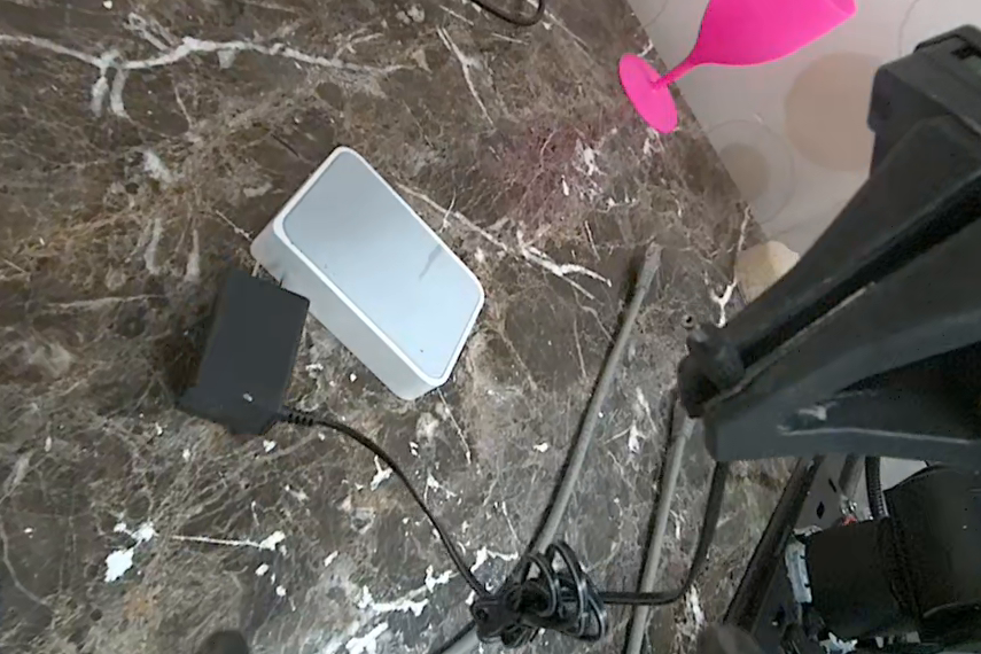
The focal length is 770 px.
> right or left: to end up in the horizontal centre of the frame, which way does the black adapter move?
Options: left | right
right
> For grasp planning: is the width of the black adapter less than 0.05 metres?
Options: Yes | No
Yes
